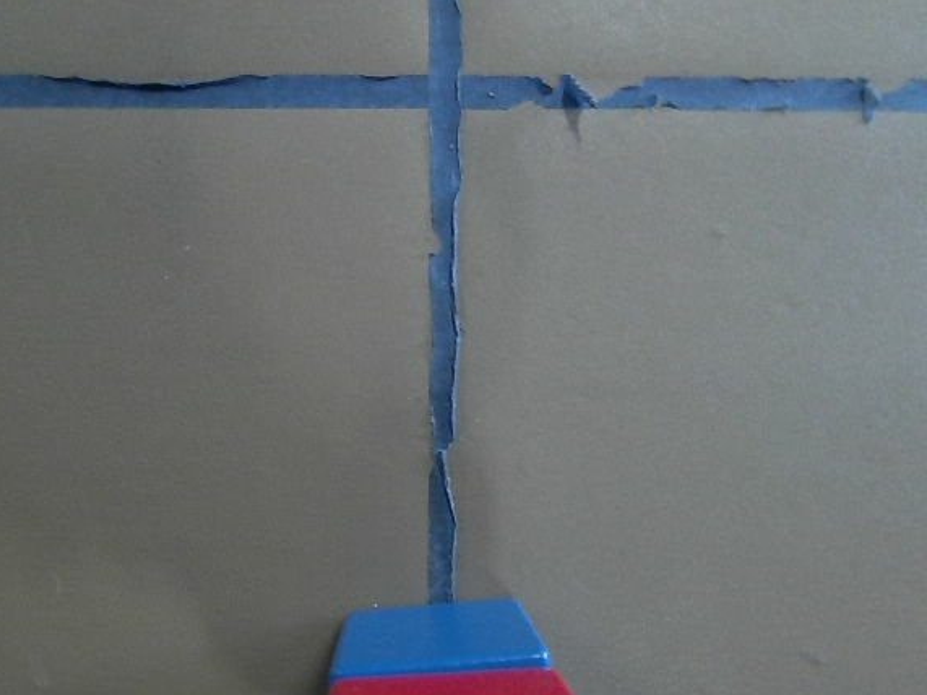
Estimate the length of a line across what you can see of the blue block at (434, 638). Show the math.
Physical span: about 5.0 cm
Edges: (337, 645), (537, 632)
Span in the image = sqrt((537 - 337)^2 + (645 - 632)^2) = 200 px
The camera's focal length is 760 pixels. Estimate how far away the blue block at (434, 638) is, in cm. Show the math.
Distance from the camera = focal length * physical span / span in the image = 760 * 5.0 / 200 = 19.0 cm
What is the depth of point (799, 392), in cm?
22.1
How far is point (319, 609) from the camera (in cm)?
21.7
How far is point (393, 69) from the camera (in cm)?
22.1
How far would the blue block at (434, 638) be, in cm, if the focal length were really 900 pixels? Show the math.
Distance from the camera = focal length * physical span / span in the image = 900 * 5.0 / 200 = 22.5 cm
